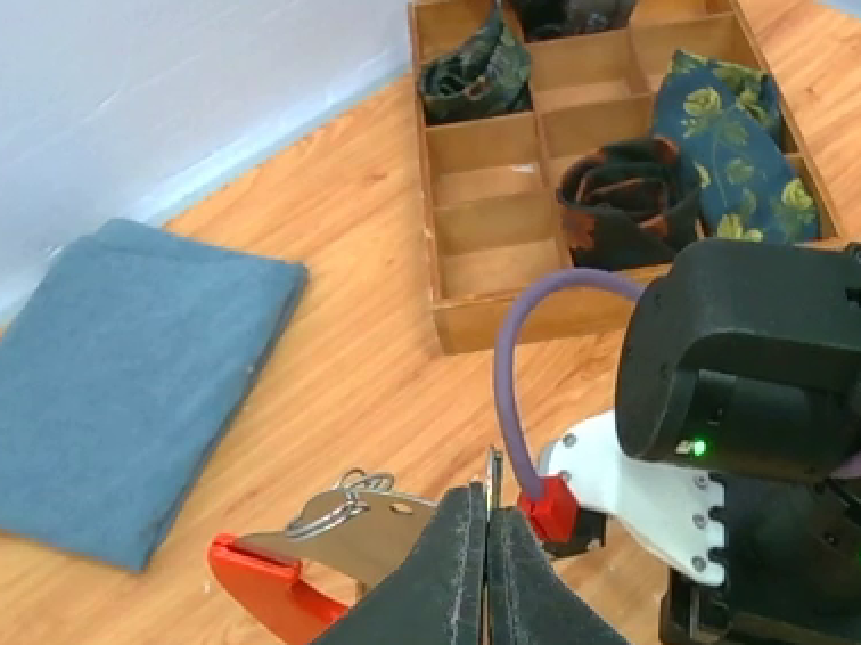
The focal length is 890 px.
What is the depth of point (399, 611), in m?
0.094
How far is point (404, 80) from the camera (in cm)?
76.3
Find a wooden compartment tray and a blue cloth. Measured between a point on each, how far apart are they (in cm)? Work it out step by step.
Wooden compartment tray: at (488, 172), depth ≈ 67.4 cm
Blue cloth: at (78, 434), depth ≈ 56.6 cm
Gap in the image plane ≈ 32.7 cm
Depth gap = 67.4 - 56.6 = 10.8 cm
Distance = √(gap in the image plane² + depth gap²) = √(32.7² + 10.8²) = 34.4 cm
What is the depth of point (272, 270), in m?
0.612
